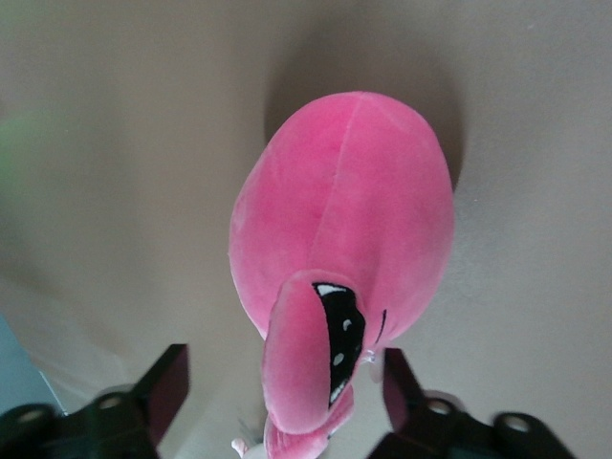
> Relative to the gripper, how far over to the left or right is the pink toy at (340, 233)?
1 in right.
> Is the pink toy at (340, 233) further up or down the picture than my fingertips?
Up.
